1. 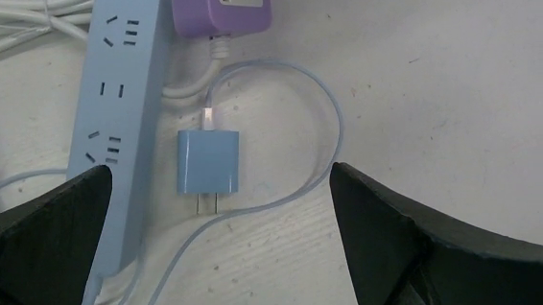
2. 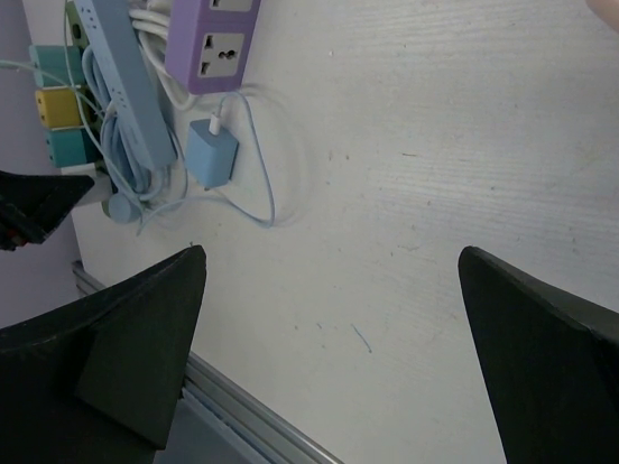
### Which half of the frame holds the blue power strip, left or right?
left

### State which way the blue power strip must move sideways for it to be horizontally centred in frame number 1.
right

